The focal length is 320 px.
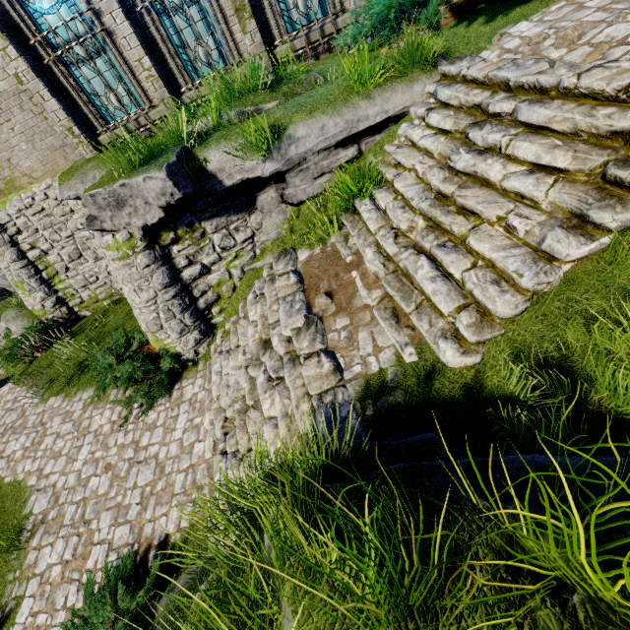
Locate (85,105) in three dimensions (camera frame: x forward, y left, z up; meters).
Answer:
(9.30, 6.78, 6.17)

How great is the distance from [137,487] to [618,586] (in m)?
7.47

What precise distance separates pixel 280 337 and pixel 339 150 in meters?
3.88

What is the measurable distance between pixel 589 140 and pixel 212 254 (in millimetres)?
6820

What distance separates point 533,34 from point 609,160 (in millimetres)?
3208

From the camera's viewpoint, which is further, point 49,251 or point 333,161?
point 49,251

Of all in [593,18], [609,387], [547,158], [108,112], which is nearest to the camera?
[609,387]

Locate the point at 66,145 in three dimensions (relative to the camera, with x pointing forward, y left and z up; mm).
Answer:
(10000, 7891, 5391)

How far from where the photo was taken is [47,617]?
543 cm

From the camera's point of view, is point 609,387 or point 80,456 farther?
point 80,456

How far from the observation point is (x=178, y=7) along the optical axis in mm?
8211

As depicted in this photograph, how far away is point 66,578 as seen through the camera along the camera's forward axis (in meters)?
5.74

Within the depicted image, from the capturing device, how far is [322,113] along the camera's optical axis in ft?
19.0

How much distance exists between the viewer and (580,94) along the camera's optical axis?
339 centimetres

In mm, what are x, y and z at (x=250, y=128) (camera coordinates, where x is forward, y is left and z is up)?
(6074, 1243, 3597)

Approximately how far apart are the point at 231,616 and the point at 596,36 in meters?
6.88

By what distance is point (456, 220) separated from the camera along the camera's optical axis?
395 cm

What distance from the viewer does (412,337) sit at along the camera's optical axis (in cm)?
399

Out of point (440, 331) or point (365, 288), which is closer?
point (440, 331)

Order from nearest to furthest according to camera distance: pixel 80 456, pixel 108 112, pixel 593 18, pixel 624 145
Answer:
pixel 624 145 → pixel 593 18 → pixel 80 456 → pixel 108 112

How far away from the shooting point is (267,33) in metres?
8.66

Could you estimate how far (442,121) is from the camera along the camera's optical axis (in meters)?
4.95

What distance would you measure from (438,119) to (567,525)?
18.1 ft
